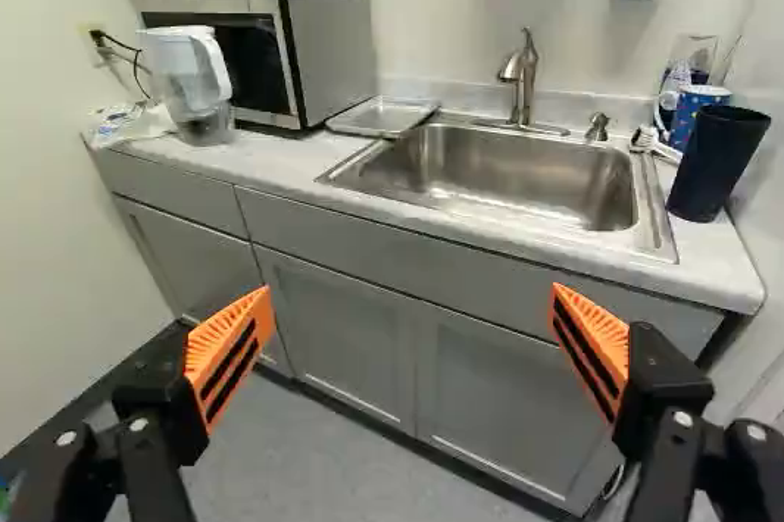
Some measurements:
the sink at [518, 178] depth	92.2 centimeters
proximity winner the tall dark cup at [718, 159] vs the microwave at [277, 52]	the tall dark cup
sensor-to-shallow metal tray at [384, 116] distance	95.4 centimeters
